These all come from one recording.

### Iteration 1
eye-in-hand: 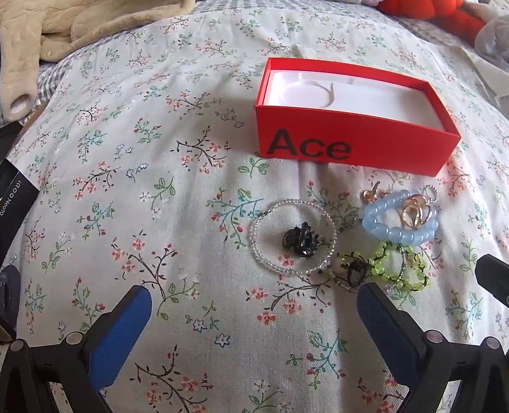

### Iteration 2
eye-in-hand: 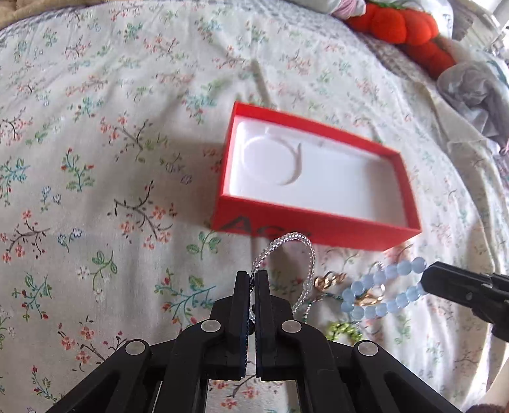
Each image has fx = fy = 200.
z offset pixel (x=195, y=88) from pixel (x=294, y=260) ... 6.1cm
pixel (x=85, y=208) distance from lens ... 16.2cm
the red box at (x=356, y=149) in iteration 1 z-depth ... 18.5cm
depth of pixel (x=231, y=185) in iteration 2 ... 16.8cm
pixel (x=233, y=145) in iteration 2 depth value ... 17.9cm
